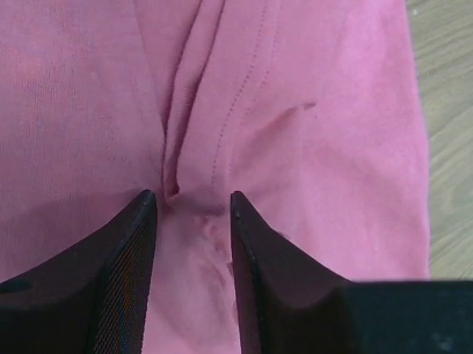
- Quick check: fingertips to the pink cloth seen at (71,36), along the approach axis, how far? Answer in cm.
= 3.0
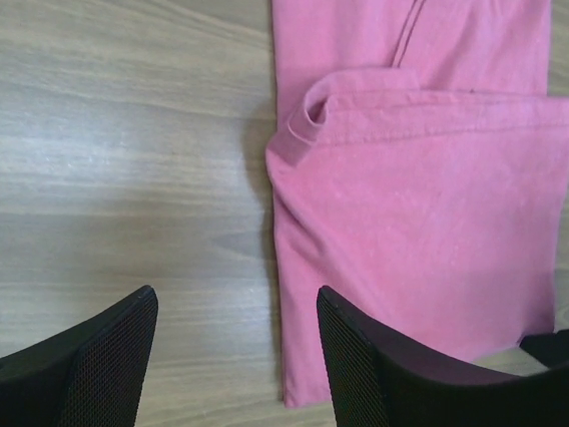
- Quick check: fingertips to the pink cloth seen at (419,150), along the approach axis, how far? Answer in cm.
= 14.6
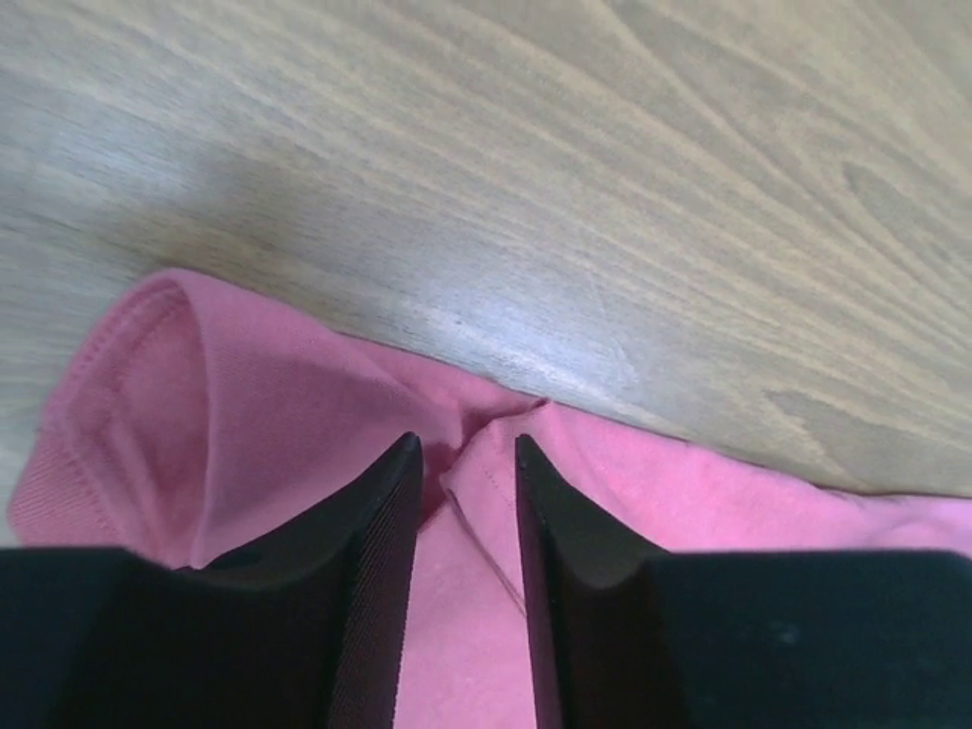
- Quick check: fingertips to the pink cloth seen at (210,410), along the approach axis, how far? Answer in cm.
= 0.7
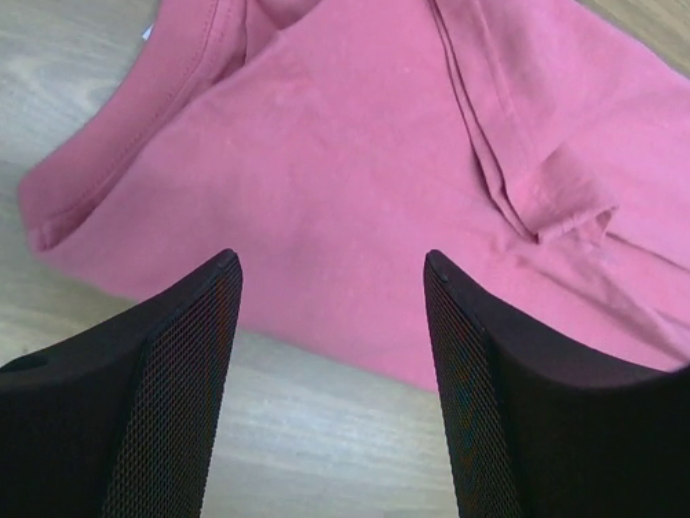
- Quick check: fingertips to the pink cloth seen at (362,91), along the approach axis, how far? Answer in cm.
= 12.6
